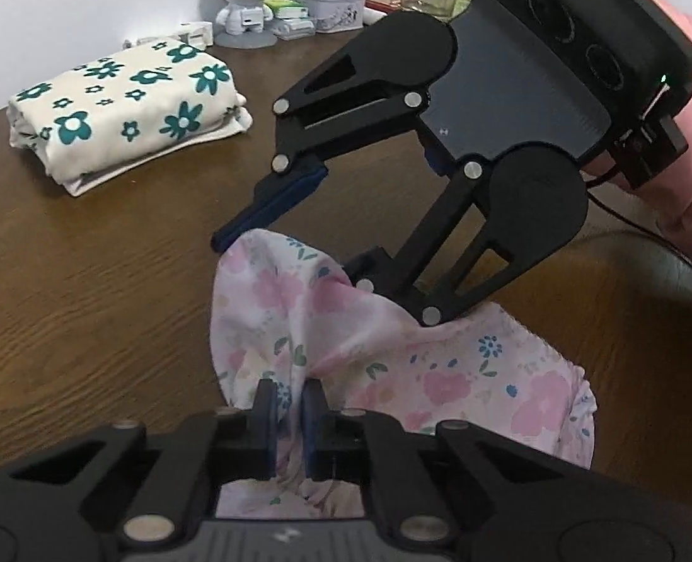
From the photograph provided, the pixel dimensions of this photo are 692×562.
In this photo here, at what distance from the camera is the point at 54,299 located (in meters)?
0.218

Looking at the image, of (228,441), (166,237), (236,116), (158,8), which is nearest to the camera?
(228,441)

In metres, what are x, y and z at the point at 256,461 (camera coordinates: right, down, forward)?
(-0.019, 0.040, 0.096)

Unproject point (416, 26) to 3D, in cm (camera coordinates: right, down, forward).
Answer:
(3.5, -11.3, 18.7)

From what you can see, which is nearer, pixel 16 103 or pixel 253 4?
pixel 16 103

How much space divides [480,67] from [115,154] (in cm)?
23.5

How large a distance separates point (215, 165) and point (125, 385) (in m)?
0.186

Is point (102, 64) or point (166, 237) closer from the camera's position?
point (166, 237)

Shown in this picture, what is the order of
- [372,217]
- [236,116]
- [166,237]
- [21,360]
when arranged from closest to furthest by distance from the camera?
[21,360] → [166,237] → [372,217] → [236,116]

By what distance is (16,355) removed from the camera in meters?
0.189

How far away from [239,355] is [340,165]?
0.213 m

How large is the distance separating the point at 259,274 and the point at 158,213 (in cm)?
14.5

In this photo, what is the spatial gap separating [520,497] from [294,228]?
23.6 cm

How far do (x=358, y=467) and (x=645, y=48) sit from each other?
15.1 cm

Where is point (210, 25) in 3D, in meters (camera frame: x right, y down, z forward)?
(-0.159, -0.316, 0.498)

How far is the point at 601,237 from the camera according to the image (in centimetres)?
33.5

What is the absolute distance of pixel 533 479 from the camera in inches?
3.07

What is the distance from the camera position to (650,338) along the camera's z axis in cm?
26.4

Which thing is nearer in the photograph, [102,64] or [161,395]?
[161,395]

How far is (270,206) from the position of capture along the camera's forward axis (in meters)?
0.202

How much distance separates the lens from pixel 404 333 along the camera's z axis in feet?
0.540

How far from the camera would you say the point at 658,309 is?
28.7 cm

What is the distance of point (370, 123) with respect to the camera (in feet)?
0.611
